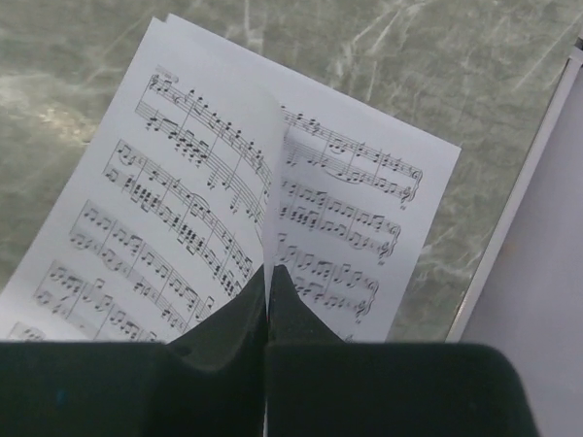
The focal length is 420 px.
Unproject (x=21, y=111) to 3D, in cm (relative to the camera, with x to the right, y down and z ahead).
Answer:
(-16.1, -6.4, 24.8)

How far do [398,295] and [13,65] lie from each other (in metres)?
0.282

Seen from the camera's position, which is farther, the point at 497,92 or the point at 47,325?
the point at 497,92

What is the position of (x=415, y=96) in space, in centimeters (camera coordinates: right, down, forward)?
(8.4, -8.2, 28.6)

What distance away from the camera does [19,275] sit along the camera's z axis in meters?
0.250

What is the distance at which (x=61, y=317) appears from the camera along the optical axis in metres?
0.251

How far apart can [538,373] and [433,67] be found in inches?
8.16

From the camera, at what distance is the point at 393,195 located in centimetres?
28.6

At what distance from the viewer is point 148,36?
10.12 inches

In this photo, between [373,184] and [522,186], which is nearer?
[373,184]

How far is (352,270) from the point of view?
0.283 metres

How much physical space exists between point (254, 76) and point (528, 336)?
24.5 cm

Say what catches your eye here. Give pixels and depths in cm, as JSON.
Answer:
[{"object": "sheet-music page", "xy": [188, 194], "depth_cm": 25.6}]

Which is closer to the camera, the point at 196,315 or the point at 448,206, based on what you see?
the point at 196,315

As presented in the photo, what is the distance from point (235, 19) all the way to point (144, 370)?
272mm

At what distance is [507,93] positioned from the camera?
0.297 m

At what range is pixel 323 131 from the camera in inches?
10.89

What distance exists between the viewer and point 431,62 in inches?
11.29
